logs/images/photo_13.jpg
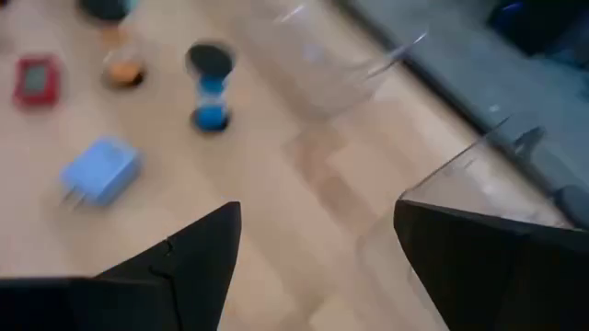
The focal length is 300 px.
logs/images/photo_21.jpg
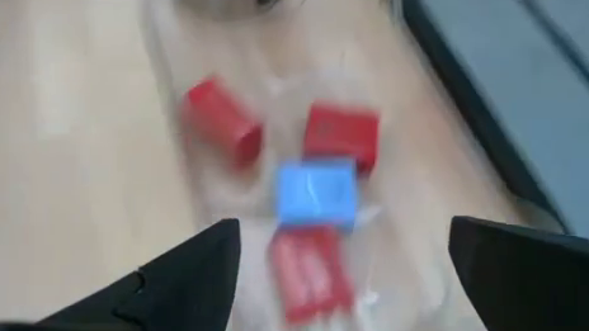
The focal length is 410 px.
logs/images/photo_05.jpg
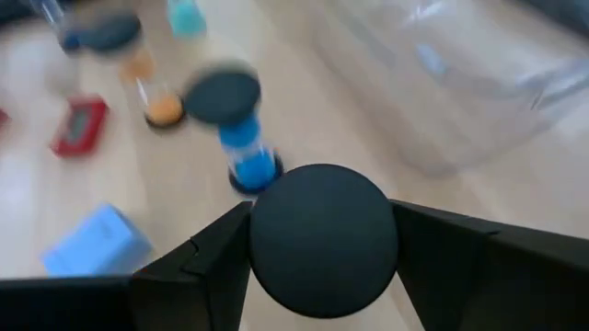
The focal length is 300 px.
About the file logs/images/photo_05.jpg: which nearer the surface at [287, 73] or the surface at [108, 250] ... The surface at [108, 250]
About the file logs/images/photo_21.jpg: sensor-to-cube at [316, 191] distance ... 287 millimeters
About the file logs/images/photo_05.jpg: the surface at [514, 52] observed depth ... 289 millimeters
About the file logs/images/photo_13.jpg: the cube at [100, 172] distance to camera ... 284 millimeters
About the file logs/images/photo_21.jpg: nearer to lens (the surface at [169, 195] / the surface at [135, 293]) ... The surface at [135, 293]
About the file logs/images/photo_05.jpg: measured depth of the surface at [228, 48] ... 347 millimeters
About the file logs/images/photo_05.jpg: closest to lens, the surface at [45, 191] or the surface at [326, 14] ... The surface at [45, 191]
